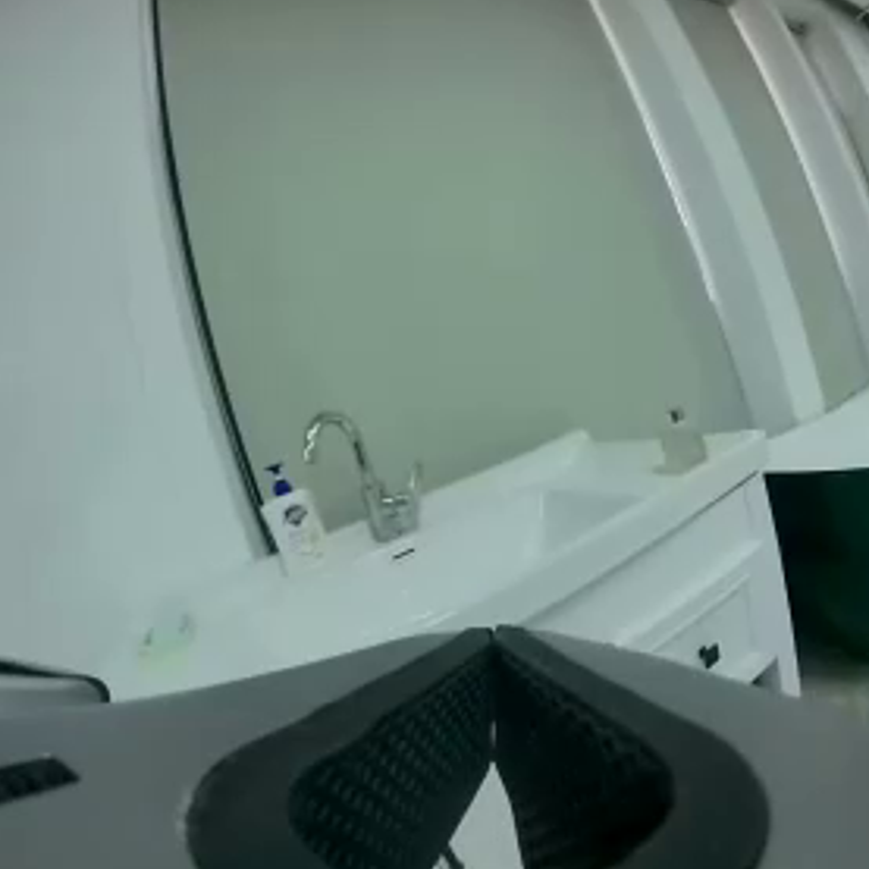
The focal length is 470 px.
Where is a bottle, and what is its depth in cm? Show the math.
Location: (290, 509)
Edge pixels: (275, 466), (308, 565)
Span in pixels = sqrt((308 - 275)**2 + (565 - 466)**2) = 104 px
Actual span ~ 18.8 cm
Distance from the camera = focal length * actual span / span in pixels = 470 * 18.8 / 104 = 85.0 cm
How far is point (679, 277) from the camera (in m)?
1.570
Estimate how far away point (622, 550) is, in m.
0.552
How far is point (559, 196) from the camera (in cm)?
140.4
